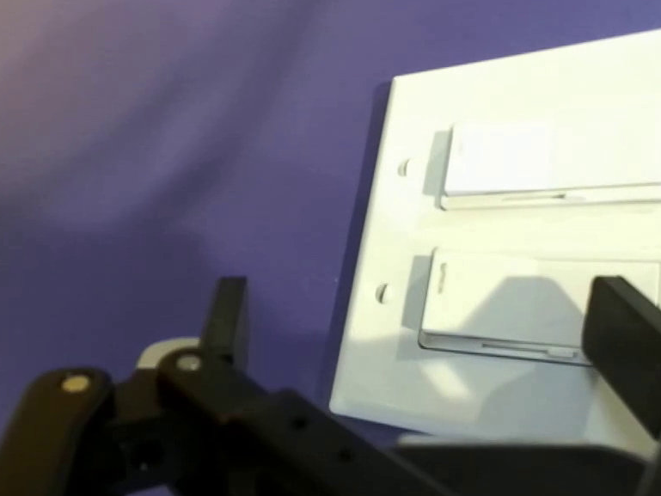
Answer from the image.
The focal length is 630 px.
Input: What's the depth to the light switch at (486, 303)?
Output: 7.4 inches
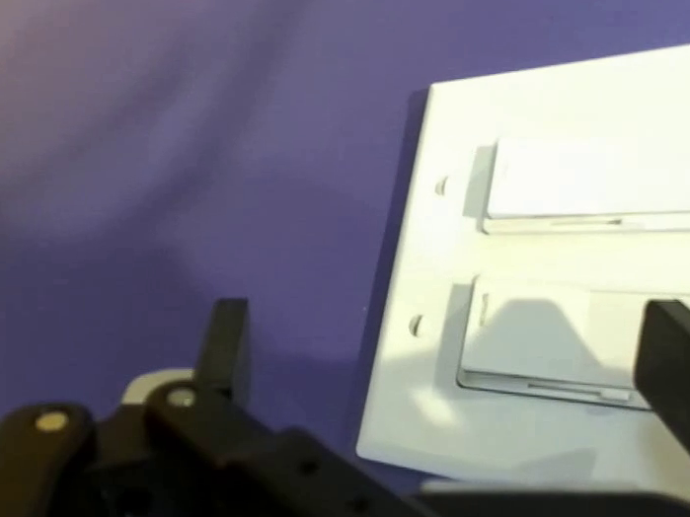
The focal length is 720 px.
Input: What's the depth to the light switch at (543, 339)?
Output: 7.6 inches
